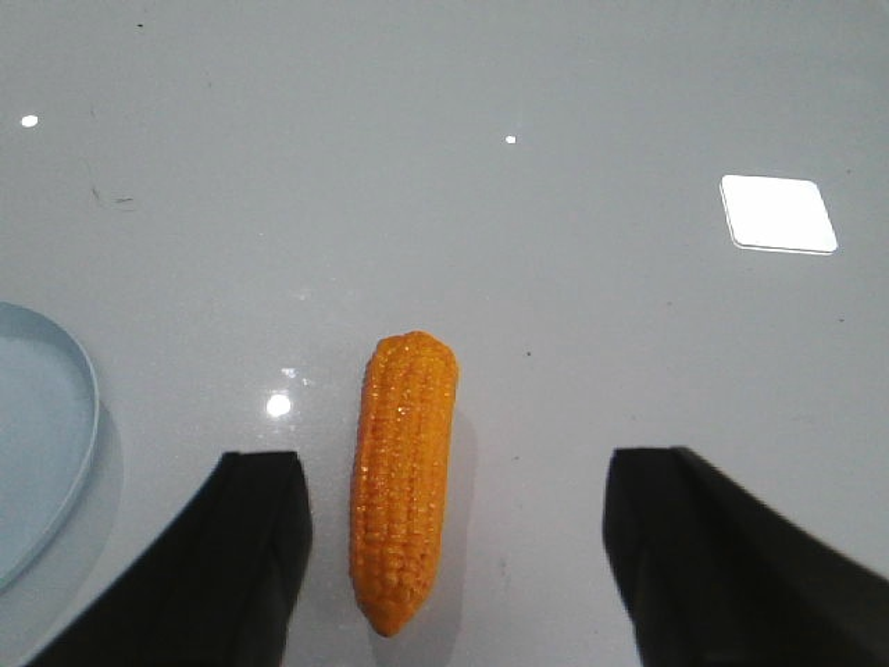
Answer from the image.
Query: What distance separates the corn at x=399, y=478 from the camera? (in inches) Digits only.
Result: 11.4
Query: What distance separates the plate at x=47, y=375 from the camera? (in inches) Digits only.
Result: 14.2
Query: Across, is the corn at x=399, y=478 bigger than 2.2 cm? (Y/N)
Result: Y.
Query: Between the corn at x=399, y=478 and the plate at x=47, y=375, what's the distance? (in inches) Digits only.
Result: 8.0
